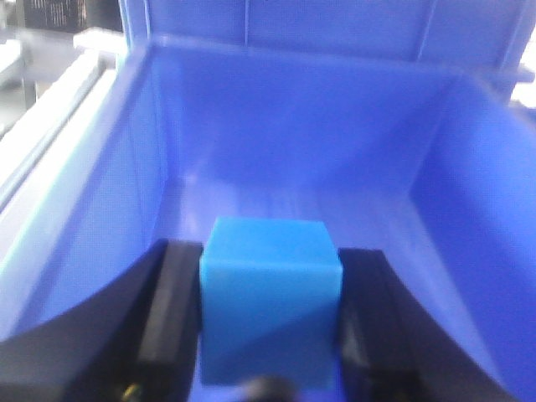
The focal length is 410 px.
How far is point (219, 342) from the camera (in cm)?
10.2
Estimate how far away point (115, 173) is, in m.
0.291
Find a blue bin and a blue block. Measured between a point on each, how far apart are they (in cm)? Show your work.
Blue bin: pixel (399, 152), depth ≈ 49.2 cm
Blue block: pixel (272, 271), depth ≈ 9.7 cm
Gap in the image plane ≈ 17.2 cm
Depth gap = 49.2 - 9.7 = 39.5 cm
Distance = sqrt(gap in the image plane^2 + depth gap^2) = sqrt(17.2^2 + 39.5^2) = 43.1 cm
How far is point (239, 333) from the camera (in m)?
0.102
